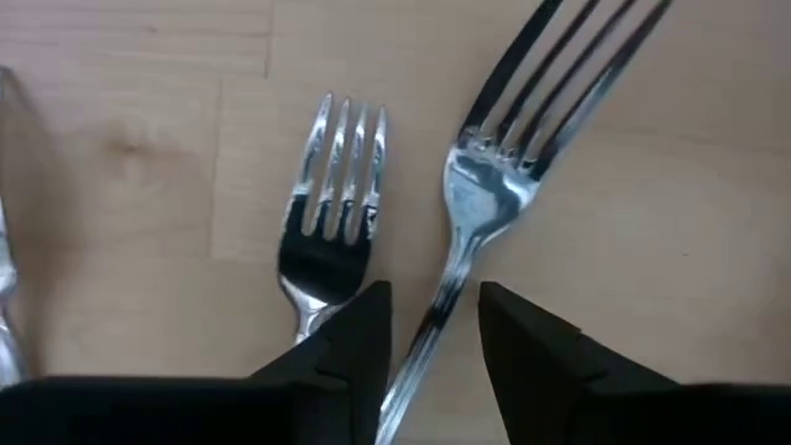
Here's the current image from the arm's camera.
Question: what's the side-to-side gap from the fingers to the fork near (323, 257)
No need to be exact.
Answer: Just about 1 in to the left.

